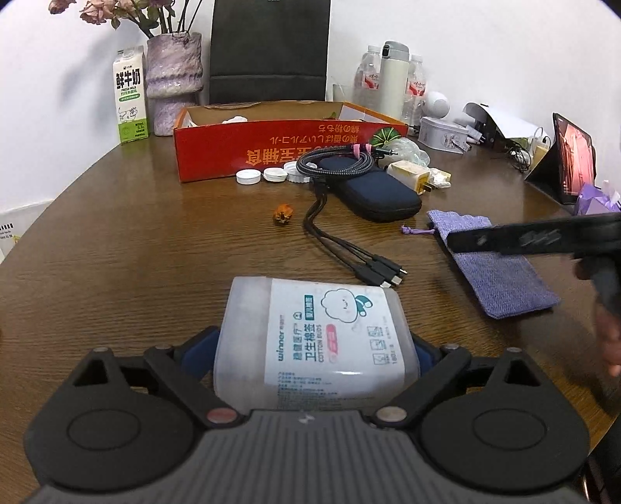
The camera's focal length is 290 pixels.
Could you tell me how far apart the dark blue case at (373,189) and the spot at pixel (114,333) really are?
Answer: Around 25.9 centimeters.
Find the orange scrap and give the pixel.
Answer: (283,214)
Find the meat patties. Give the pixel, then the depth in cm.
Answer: This photo doesn't show any meat patties.
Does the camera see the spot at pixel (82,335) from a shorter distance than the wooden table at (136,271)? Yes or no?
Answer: Yes.
